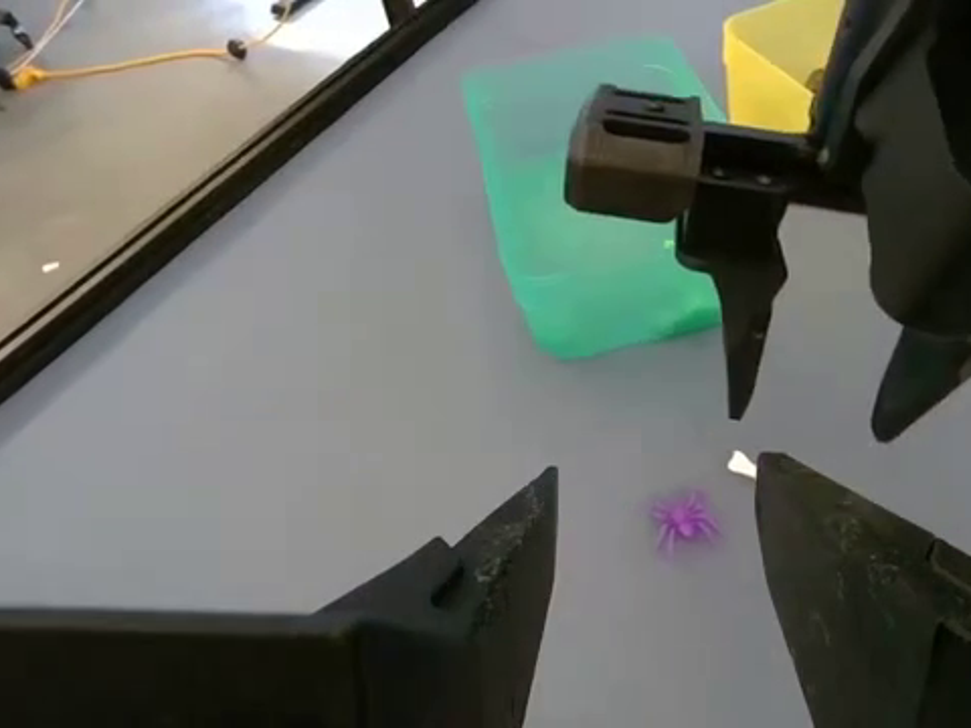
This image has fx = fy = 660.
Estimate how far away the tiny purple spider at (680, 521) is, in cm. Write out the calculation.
Real span ~ 2.3 cm
Edge pixels: (658, 529), (708, 513)
Apparent span = sqrt((708 - 658)**2 + (529 - 513)**2) = 52 px
Distance from the camera = focal length * real span / apparent span = 660 * 2.3 / 52 = 29.2 cm
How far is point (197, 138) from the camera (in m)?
2.028
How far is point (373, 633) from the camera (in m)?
0.036
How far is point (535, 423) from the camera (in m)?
0.313
